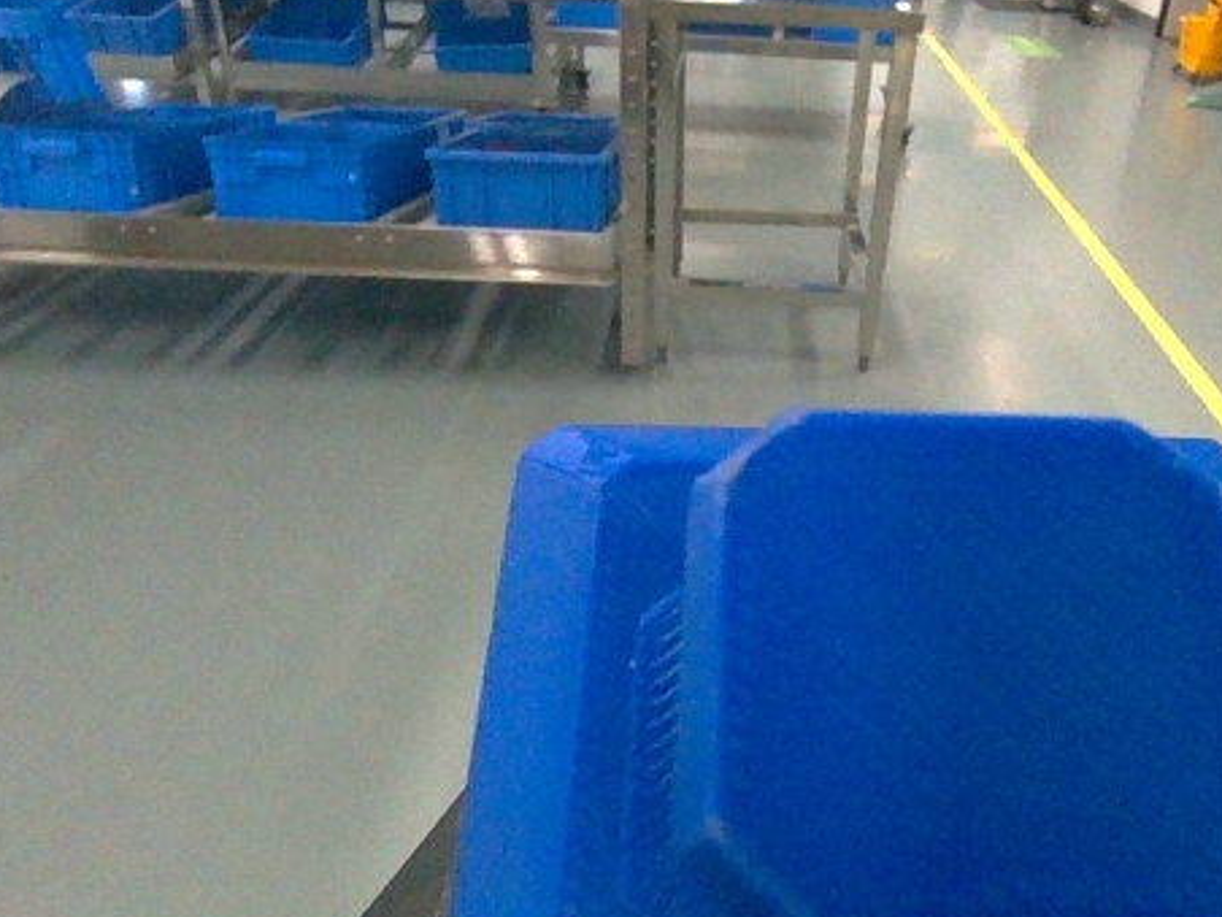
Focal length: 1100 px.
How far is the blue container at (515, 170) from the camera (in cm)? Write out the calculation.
True size ≈ 36.0 cm
Endpoints: (430, 166), (617, 175)
Size in the image = √((617 − 430)² + (175 − 166)²) = 187 px
Depth = focal length × true size / size in the image = 1100 × 36.0 / 187 = 211.8 cm
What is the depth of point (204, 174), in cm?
242.0
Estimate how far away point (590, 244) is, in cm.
215.5
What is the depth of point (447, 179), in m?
2.13
